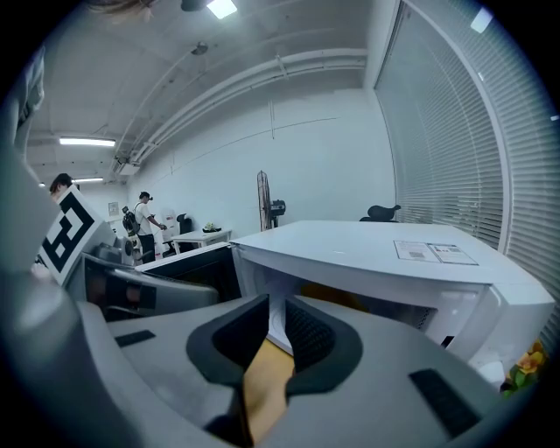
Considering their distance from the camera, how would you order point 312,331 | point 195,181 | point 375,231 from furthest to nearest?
point 195,181 → point 375,231 → point 312,331

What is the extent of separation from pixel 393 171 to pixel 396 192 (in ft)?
0.855

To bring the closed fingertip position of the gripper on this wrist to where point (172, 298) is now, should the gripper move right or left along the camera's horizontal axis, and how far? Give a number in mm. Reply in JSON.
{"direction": "left", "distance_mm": 82}

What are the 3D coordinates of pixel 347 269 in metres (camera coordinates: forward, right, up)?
(0.113, 0.064, -0.039)

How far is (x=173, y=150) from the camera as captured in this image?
7.150 ft

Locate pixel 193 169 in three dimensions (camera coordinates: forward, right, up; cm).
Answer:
(205.8, -158.1, 108.6)

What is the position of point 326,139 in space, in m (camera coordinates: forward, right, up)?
(1.358, 0.561, 1.063)

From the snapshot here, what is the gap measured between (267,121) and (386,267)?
2.113 meters

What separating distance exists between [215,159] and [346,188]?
6.479ft

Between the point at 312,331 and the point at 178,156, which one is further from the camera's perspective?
the point at 178,156

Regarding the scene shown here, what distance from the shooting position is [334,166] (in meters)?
1.381

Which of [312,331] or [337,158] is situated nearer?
[312,331]

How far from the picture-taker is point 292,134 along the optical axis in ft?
4.858

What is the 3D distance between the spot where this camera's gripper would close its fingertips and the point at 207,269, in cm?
15.3

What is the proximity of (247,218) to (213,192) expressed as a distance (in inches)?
29.85

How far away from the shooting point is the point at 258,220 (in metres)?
1.836

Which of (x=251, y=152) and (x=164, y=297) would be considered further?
(x=251, y=152)

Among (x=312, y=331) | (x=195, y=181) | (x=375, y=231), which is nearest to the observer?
(x=312, y=331)

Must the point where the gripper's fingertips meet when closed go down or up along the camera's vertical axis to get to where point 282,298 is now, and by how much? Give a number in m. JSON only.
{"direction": "down", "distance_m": 0.141}

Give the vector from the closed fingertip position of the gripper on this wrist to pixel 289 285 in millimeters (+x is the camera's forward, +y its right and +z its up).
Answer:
(268, 35, -118)

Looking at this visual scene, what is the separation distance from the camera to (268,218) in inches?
52.21

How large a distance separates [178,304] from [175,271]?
107 mm

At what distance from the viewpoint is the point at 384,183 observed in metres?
1.178

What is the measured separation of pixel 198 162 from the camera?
199.8 centimetres

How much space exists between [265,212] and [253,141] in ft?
3.732

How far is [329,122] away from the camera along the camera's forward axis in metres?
1.309

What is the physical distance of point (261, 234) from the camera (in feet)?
0.941
